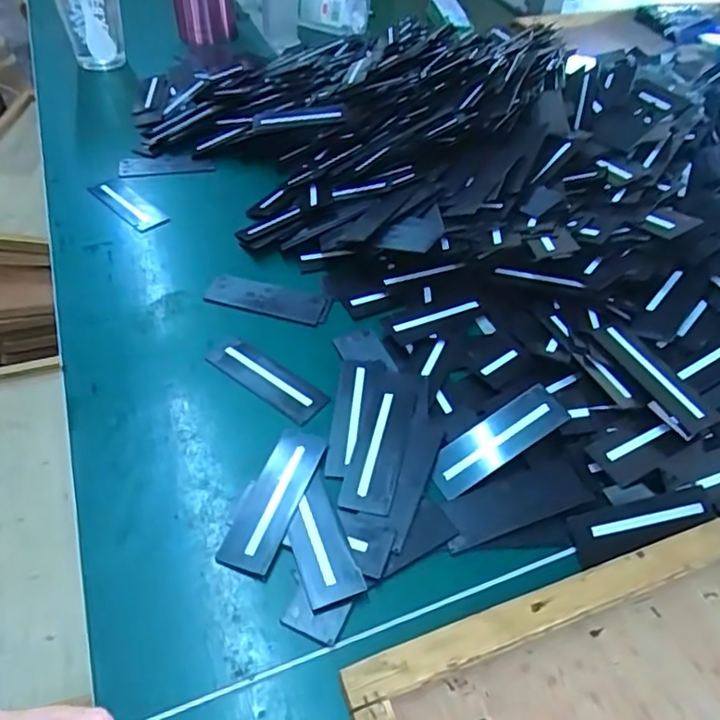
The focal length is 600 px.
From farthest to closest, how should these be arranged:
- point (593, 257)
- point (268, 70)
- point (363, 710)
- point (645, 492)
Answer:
1. point (268, 70)
2. point (593, 257)
3. point (645, 492)
4. point (363, 710)

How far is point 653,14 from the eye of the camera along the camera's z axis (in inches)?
35.87

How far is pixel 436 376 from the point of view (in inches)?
16.39

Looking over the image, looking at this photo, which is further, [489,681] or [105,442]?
[105,442]

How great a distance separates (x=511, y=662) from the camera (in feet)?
0.96

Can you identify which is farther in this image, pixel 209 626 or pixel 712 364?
pixel 712 364

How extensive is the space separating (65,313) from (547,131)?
1.375 ft

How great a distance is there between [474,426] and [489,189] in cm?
20.2

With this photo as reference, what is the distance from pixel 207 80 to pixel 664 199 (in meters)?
0.51

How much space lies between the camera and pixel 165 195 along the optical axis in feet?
1.87

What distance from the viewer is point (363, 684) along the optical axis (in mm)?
271

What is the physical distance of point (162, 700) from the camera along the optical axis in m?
0.28

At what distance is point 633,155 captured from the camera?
48.4cm

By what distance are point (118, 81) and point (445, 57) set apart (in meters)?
0.41

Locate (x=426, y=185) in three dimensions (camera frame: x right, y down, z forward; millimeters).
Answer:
(56, -147, 501)

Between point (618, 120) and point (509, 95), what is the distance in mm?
96

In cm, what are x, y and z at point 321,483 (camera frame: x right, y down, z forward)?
(-2.3, 7.4, 35.6)

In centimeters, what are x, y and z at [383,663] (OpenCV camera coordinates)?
(1.1, 14.1, 27.7)

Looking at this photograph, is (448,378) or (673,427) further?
(448,378)

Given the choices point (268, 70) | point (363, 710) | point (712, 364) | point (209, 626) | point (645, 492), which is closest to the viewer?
point (363, 710)

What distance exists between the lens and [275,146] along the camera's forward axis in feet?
1.90

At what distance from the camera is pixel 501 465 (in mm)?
362

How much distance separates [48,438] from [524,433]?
0.69 m
